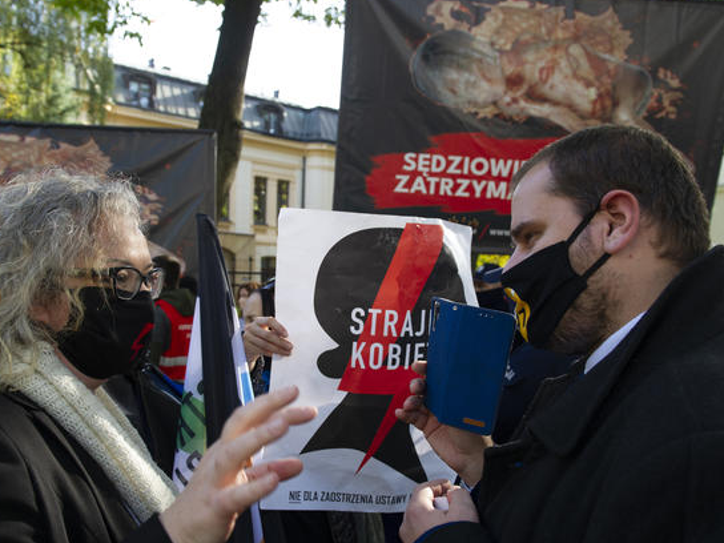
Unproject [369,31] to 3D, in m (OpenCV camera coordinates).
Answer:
(0.04, -1.33, 3.61)

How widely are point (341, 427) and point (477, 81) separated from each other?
94.9 inches

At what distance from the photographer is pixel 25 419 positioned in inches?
51.7

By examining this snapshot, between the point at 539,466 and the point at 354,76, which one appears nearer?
the point at 539,466

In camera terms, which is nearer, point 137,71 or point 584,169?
point 584,169

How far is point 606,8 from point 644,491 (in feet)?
11.7

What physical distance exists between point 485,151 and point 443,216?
45cm

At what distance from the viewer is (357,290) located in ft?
7.39

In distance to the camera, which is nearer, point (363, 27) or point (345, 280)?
point (345, 280)

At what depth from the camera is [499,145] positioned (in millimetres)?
3833

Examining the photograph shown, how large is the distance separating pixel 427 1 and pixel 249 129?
35.4m

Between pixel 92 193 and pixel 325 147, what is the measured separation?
3712cm

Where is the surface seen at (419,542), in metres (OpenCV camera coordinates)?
(0.12, 0.56, 1.32)

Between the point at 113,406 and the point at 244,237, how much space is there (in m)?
31.3

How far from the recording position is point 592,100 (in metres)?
3.93

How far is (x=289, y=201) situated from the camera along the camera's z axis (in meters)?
36.4

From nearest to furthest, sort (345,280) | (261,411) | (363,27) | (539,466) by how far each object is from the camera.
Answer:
(261,411) → (539,466) → (345,280) → (363,27)

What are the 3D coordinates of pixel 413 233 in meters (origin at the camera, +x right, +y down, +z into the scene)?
(0.18, -0.13, 2.31)

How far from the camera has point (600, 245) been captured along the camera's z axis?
4.77ft

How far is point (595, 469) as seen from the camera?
1.13 metres

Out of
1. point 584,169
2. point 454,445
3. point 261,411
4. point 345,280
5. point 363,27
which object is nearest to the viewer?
point 261,411

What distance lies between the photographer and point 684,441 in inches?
39.4

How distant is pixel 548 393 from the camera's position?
1743 mm
